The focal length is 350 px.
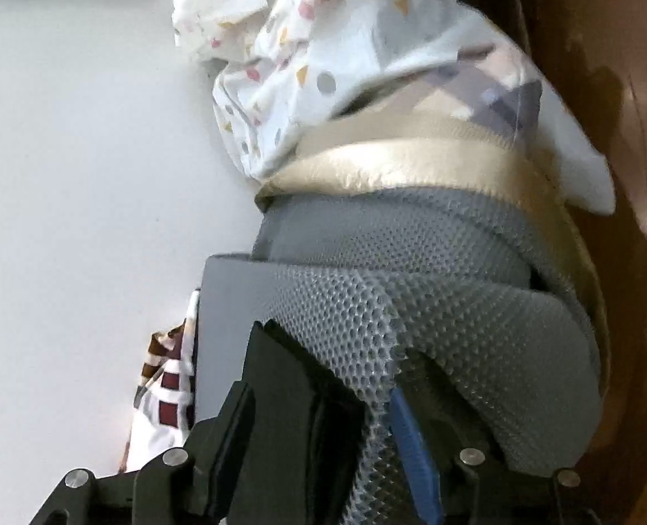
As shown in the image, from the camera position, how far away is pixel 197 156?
76.9 centimetres

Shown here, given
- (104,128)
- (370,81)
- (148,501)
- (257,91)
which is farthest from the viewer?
(104,128)

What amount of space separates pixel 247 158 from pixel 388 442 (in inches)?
26.52

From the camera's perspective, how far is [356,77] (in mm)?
377

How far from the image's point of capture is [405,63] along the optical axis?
0.333 m

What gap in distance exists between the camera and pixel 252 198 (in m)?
0.832

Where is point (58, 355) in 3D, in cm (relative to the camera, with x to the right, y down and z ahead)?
(-61.0, 19.5, 60.1)

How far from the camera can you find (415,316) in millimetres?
117

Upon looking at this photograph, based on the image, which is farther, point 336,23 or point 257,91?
point 257,91

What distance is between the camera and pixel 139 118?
2.283 feet

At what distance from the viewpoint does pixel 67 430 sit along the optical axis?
59.4 centimetres

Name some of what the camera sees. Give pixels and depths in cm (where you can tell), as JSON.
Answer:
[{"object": "black pants", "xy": [299, 370]}, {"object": "white dotted cloth", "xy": [321, 33], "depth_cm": 39.0}, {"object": "white wall", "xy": [12, 173]}]

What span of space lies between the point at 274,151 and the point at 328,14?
0.253 m

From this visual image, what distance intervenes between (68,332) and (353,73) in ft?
2.492

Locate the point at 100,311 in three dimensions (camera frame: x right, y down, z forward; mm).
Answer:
(-503, 99, 659)

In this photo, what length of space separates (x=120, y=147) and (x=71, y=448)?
2.443 feet

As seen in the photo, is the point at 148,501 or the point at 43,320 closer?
the point at 148,501

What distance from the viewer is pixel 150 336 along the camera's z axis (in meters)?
0.714
